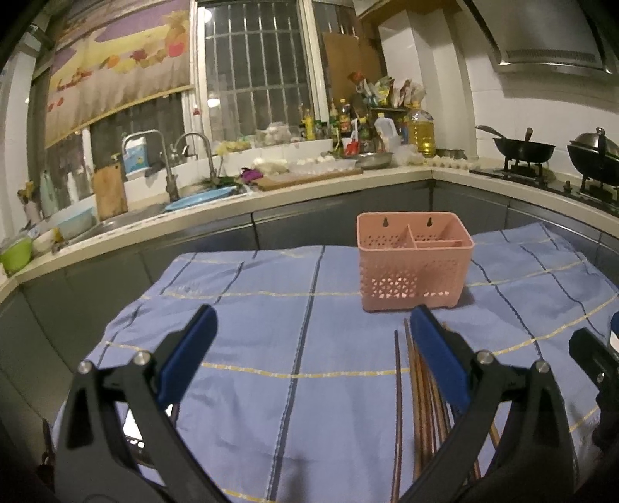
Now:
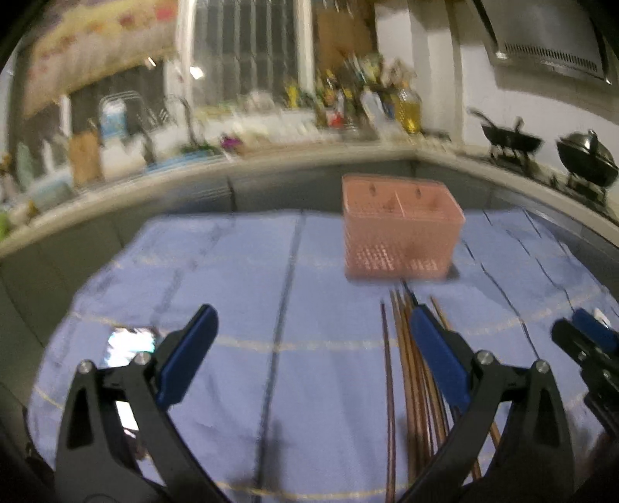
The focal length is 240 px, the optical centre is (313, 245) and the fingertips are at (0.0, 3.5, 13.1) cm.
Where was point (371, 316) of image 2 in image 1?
[385, 345]
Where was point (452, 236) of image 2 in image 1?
[463, 262]
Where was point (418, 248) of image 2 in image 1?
[430, 276]
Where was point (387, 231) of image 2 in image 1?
[400, 262]
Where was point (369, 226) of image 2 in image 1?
[382, 258]
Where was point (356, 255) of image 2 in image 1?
[371, 286]
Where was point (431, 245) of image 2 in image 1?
[443, 272]
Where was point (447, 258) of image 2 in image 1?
[459, 283]
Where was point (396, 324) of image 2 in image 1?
[409, 353]
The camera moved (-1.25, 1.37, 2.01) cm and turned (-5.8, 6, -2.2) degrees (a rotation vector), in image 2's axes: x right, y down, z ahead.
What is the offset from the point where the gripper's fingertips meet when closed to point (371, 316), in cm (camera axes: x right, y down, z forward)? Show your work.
In image 1: (385, 345)
Lens distortion: too large to triangulate
Depth ≈ 27.2 cm
Right of the camera ≈ 7.0 cm
Down from the camera ≈ 8.6 cm
From the fingertips = (right, down, depth) − fingertips = (7.0, 8.6, 27.2) − (0.0, 3.5, 13.1) = (7.0, 5.1, 14.1) cm
Between the fingers? no
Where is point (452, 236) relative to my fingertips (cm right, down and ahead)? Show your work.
In image 1: (463, 262)
Lens distortion: too large to triangulate
Depth ≈ 28.2 cm
Right of the camera ≈ 18.6 cm
Down from the camera ≈ -1.1 cm
From the fingertips = (right, down, depth) − fingertips = (18.6, -1.1, 28.2) − (0.0, 3.5, 13.1) = (18.6, -4.6, 15.1) cm
Between the fingers? no
